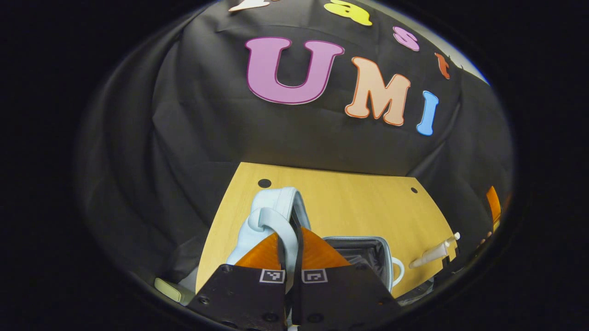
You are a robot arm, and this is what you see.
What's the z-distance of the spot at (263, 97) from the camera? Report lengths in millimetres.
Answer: 447
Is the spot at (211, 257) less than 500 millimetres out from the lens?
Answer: Yep.
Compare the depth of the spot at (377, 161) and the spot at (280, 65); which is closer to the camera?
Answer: spot at (280, 65)
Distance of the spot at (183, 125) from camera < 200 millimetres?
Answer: Nope.
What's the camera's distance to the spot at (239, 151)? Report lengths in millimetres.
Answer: 613
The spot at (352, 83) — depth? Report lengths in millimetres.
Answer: 411
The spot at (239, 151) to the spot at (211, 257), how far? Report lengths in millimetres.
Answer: 488
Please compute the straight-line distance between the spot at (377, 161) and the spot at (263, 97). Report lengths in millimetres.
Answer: 614
